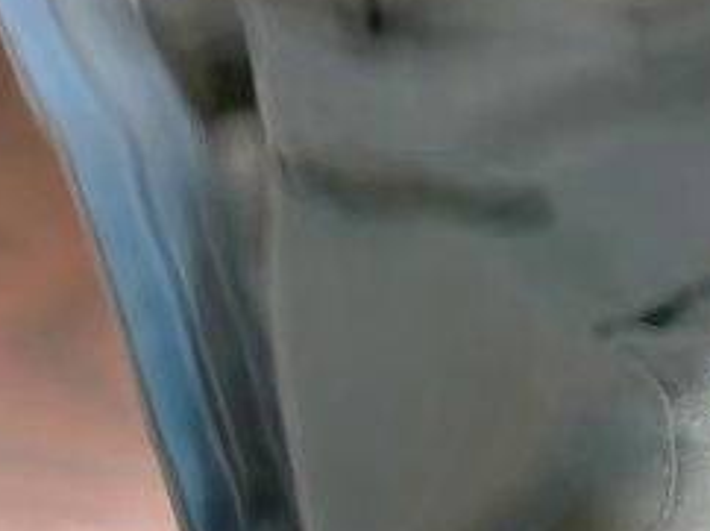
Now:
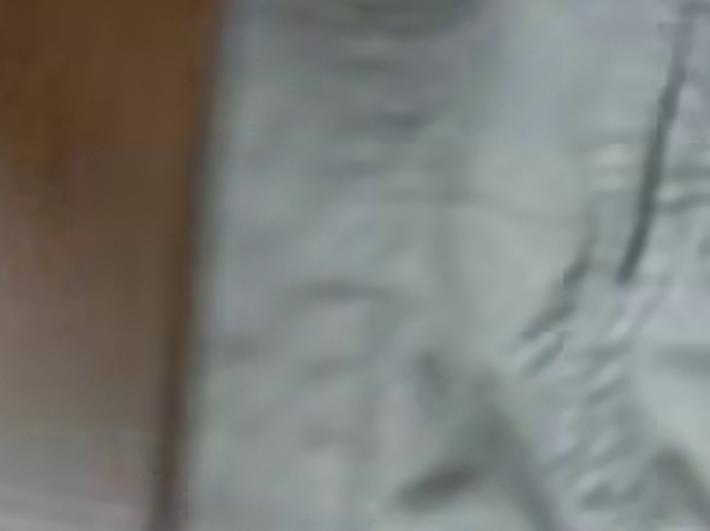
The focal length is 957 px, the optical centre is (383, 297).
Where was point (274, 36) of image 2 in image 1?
out of view
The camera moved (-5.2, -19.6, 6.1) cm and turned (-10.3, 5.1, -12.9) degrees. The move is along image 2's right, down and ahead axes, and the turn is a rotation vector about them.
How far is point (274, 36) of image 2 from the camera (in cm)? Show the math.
In image 1: out of view, so can't triangulate
Depth by eye ≈ 21.5 cm
